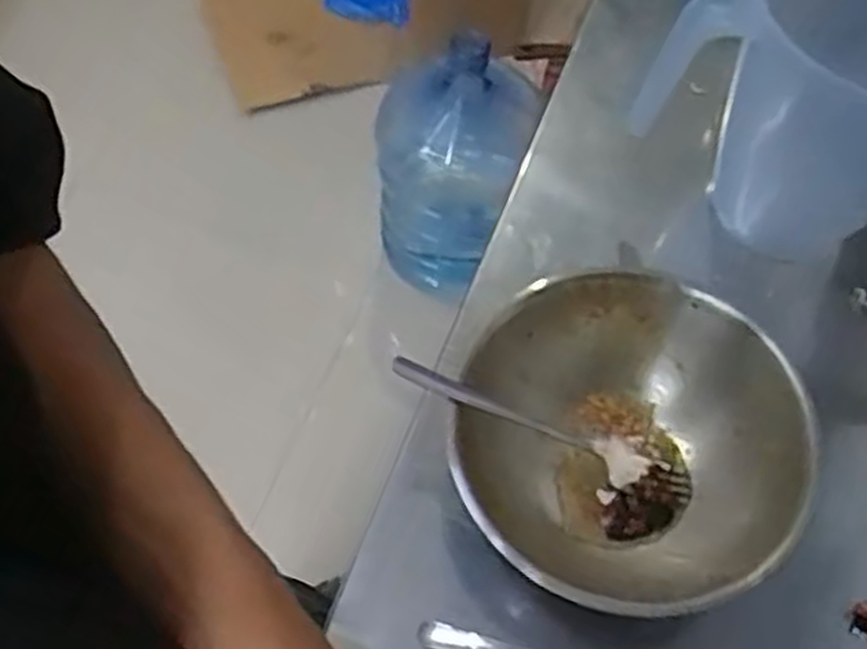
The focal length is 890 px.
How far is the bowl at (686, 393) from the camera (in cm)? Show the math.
Opposite edges: (450, 444), (819, 444)
Physical size: about 21.4 cm
Apparent size = 819 - 450 = 369 px
Distance from the camera = focal length * physical size / apparent size = 890 * 21.4 / 369 = 51.6 cm
